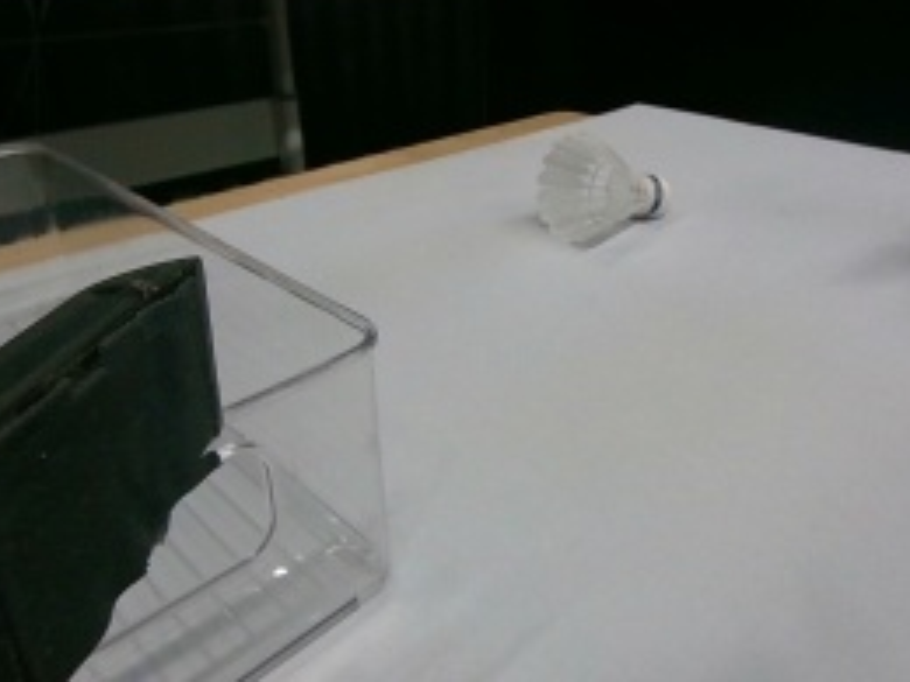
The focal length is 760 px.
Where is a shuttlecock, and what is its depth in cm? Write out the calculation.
Position in the image: (596, 197)
Edges: (543, 166), (632, 222)
Span in pixels = √((632 - 543)² + (222 - 166)²) = 105 px
True span ≈ 6.3 cm
Depth = focal length × true span / span in pixels = 760 × 6.3 / 105 = 45.6 cm
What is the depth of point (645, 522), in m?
0.23
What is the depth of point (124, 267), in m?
0.30
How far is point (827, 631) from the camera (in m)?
0.20
